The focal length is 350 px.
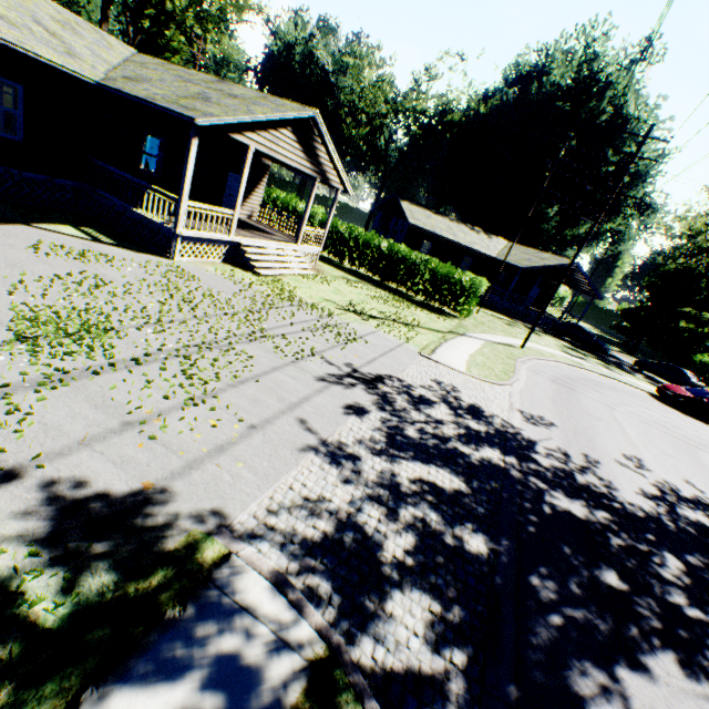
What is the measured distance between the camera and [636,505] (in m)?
8.44

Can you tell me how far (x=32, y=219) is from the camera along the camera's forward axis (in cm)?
1112

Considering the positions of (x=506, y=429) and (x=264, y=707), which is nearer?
(x=264, y=707)

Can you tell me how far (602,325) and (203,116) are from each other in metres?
87.9

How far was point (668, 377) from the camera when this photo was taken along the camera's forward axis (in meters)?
29.6

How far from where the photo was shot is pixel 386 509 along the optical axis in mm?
5324

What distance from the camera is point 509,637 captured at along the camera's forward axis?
423 cm

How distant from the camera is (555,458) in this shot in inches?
361

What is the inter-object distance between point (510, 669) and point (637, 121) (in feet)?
196

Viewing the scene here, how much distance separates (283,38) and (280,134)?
54865 millimetres

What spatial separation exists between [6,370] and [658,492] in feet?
47.5

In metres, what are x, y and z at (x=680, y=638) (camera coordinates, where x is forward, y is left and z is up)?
(5.19, -4.78, -4.16)

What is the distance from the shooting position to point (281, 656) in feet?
10.5

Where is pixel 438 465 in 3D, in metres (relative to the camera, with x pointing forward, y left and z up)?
(6.83, -1.61, -2.15)

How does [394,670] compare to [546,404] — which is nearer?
[394,670]

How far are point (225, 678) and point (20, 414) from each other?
13.5ft

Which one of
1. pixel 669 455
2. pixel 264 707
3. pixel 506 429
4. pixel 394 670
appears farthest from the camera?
pixel 669 455

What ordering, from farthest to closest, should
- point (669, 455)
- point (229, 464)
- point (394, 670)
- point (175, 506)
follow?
point (669, 455), point (229, 464), point (175, 506), point (394, 670)

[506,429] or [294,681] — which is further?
[506,429]

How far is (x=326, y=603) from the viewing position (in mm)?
3789

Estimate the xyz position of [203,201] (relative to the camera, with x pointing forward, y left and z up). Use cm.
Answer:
(1839, 784, 796)

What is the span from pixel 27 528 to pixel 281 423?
3518 mm

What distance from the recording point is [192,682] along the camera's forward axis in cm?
282
